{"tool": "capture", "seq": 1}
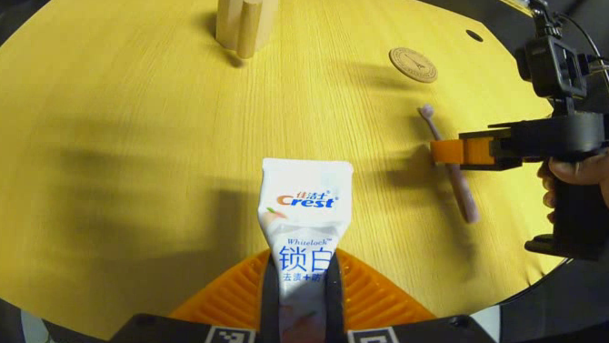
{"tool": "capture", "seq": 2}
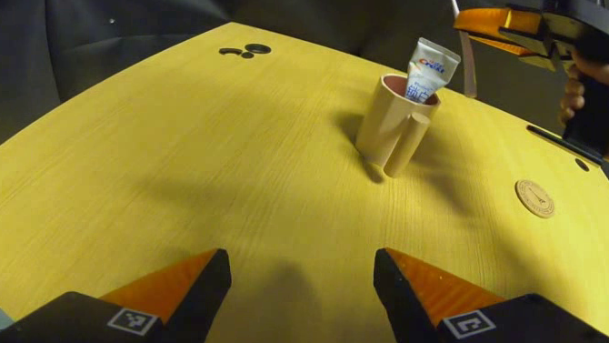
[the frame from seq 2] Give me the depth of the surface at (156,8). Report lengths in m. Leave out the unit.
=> 0.500
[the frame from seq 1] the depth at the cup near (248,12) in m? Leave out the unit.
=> 0.248
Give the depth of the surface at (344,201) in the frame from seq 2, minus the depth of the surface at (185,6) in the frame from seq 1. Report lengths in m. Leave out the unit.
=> -0.082
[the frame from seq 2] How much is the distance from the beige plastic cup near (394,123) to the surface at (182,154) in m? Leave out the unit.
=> 0.224
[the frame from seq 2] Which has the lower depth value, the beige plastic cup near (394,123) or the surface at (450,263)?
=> surface at (450,263)
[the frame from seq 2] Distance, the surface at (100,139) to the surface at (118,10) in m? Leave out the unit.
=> 0.468
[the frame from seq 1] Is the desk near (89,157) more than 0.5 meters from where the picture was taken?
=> Nope.
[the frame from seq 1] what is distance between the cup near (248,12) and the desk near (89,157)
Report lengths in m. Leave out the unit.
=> 0.223
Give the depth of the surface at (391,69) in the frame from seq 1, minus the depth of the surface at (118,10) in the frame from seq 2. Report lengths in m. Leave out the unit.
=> -0.066
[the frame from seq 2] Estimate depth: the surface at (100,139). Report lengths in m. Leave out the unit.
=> 0.251
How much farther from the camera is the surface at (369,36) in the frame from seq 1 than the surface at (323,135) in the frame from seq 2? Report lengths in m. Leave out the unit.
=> 0.081
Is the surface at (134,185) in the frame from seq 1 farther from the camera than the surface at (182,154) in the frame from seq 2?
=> Nope.
